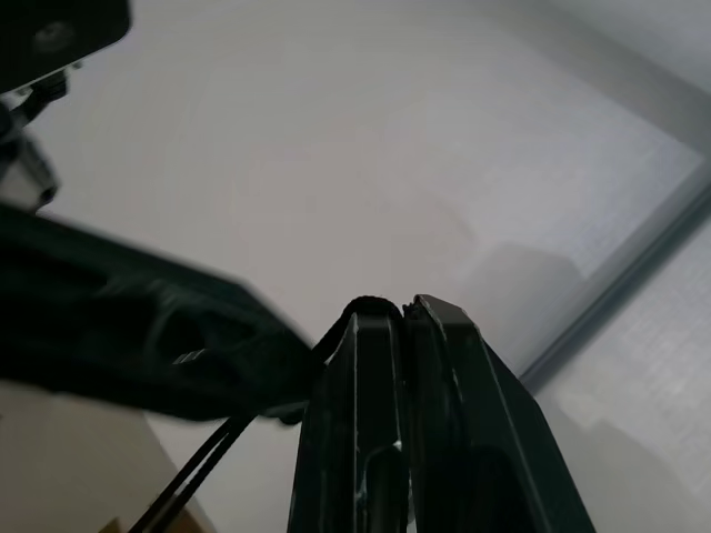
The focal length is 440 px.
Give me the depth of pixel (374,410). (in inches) 2.5 inches
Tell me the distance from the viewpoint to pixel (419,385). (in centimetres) 7.3 centimetres
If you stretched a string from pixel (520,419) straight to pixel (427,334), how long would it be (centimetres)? 2.1 centimetres
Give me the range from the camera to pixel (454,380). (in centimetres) 6.7 centimetres
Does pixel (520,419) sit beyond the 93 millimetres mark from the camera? no
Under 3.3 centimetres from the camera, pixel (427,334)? no
